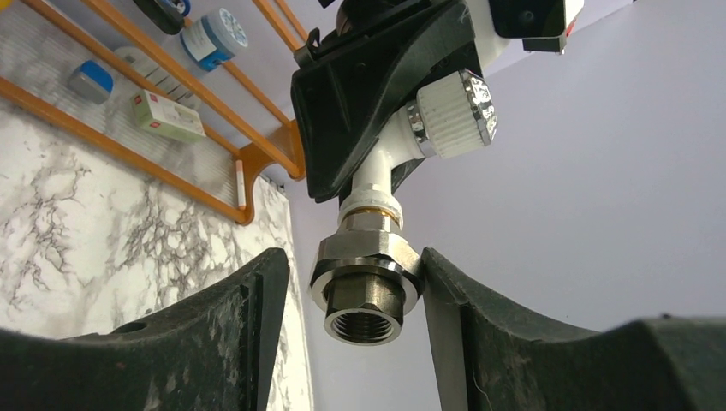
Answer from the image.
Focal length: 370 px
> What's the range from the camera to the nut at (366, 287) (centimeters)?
11.8
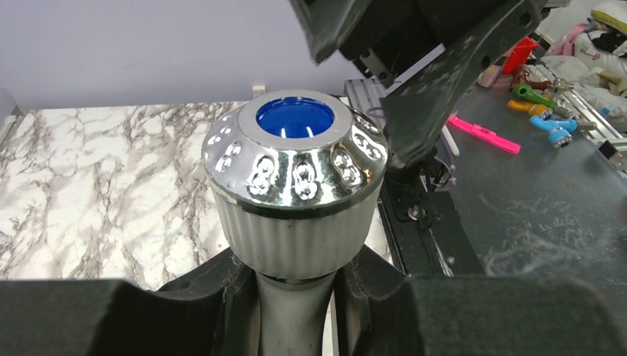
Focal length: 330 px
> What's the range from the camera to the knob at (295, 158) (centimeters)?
5.7
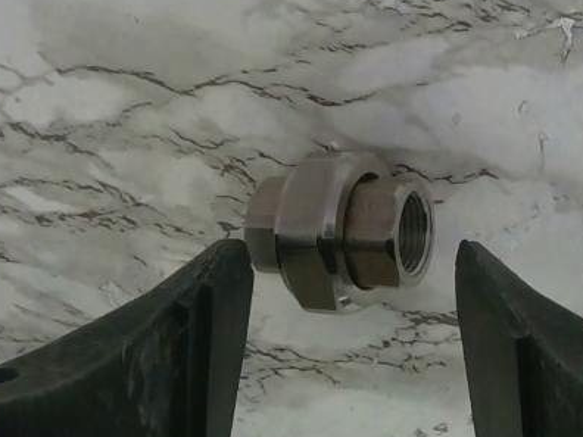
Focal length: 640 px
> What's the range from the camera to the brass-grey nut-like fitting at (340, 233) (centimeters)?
14.7
